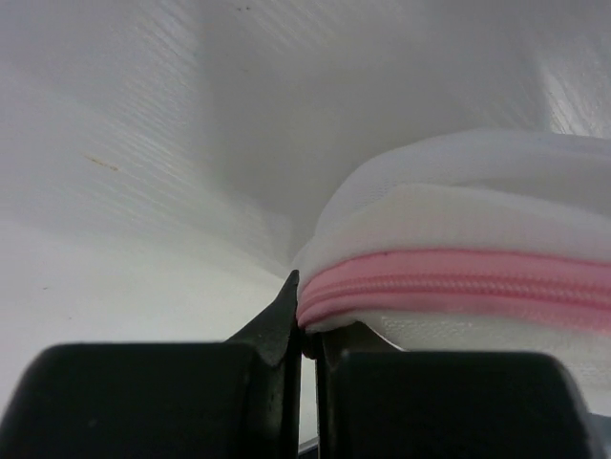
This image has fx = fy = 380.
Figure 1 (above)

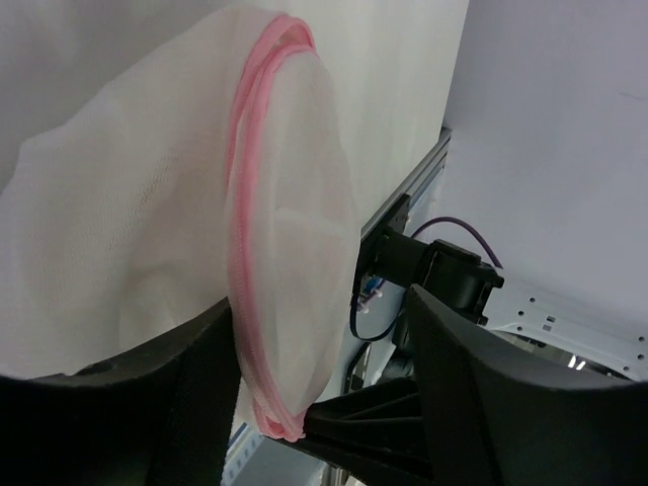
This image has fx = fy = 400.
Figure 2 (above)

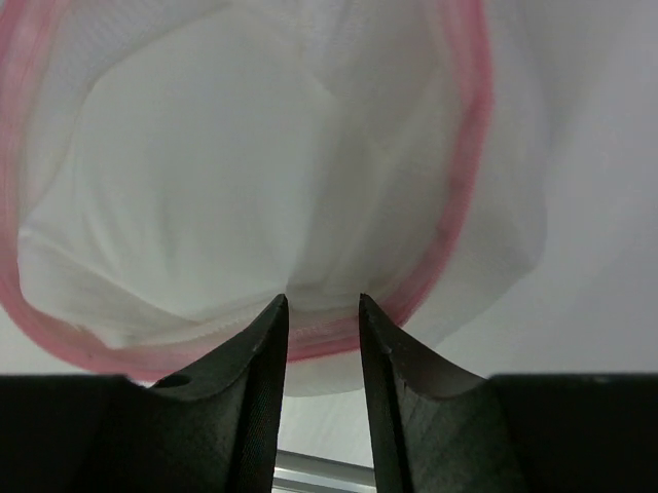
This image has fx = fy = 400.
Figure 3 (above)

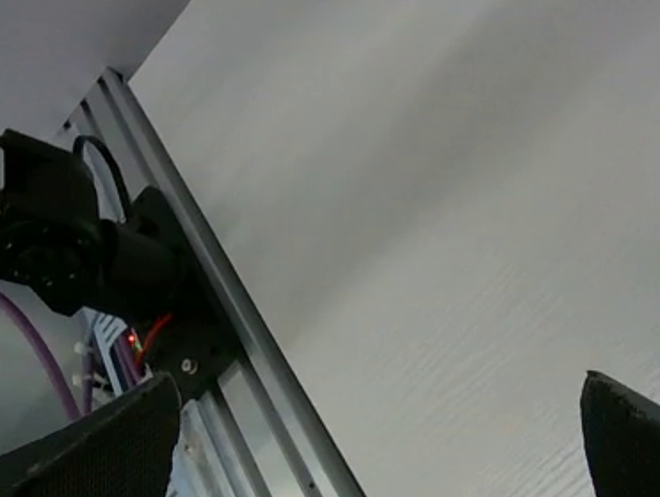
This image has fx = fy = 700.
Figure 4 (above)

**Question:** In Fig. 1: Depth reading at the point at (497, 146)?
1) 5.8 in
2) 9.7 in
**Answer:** 1

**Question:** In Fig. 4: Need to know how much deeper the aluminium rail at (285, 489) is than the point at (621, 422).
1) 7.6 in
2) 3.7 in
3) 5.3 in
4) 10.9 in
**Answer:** 4

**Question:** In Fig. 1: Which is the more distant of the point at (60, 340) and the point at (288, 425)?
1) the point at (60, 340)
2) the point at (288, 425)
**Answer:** 1

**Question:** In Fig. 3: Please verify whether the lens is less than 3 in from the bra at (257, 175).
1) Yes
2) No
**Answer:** 2

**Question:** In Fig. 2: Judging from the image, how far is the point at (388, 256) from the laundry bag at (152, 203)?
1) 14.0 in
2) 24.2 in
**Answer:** 1

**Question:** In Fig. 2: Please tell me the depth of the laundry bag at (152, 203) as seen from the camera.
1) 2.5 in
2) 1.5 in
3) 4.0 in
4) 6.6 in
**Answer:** 4

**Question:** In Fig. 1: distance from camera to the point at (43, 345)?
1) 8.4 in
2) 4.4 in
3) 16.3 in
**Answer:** 1

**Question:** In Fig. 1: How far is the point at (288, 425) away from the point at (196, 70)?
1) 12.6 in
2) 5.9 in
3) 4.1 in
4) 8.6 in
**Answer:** 3

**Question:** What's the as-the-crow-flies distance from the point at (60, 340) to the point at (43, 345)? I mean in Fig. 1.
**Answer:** 0.5 in.

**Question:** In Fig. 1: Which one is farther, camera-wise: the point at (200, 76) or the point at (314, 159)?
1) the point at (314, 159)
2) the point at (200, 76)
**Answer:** 1

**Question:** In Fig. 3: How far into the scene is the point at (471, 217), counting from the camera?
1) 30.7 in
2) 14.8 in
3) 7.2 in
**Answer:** 3

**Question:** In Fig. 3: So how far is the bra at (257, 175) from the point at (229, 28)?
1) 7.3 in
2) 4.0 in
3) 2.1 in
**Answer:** 3

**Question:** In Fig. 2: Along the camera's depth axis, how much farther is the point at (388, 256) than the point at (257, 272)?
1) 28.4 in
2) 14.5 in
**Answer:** 2

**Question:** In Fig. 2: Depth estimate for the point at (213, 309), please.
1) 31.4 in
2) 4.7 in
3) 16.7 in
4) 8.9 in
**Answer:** 2

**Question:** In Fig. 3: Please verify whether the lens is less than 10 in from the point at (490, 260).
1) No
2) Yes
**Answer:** 2

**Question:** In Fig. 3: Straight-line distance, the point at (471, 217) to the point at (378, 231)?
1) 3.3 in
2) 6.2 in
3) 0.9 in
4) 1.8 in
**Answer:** 4

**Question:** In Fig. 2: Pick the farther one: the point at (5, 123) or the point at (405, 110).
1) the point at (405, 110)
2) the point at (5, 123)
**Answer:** 1

